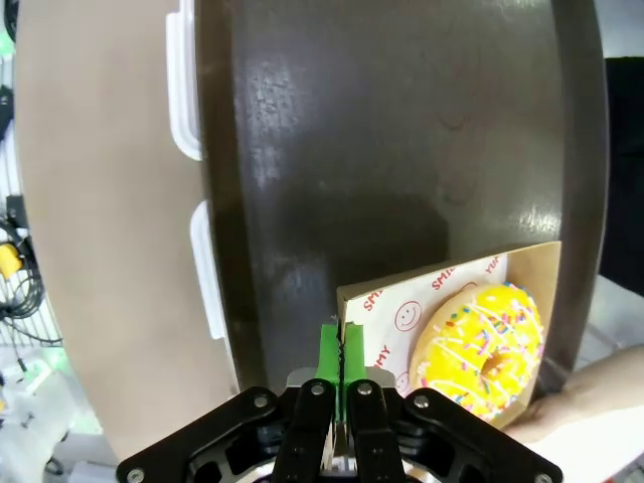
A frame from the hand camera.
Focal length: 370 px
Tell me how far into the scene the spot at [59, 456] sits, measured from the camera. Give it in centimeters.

Around 158.3 centimeters.

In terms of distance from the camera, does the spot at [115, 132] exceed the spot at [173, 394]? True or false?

False

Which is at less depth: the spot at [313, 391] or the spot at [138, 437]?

The spot at [313, 391], I think.

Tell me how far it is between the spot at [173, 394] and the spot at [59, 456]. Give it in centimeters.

About 212.3 centimeters.

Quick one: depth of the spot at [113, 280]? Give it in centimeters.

The spot at [113, 280] sits about 42.5 centimeters away.

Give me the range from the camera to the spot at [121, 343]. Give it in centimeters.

About 45.1 centimeters.

